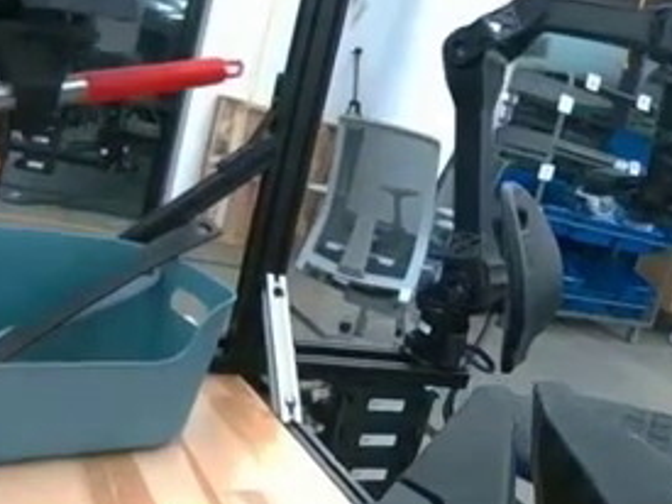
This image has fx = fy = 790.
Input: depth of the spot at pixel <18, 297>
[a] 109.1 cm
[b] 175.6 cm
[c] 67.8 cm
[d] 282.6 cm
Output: [c]
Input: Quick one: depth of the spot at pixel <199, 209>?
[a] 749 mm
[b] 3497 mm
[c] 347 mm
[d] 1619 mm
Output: [a]
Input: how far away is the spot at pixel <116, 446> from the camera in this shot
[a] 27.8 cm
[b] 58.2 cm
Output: [b]
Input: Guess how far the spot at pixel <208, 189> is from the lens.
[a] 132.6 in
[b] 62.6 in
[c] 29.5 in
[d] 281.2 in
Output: [c]
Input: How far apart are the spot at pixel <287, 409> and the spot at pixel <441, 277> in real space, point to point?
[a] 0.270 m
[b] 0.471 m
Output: [a]
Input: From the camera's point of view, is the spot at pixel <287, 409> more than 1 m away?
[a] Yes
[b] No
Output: [b]
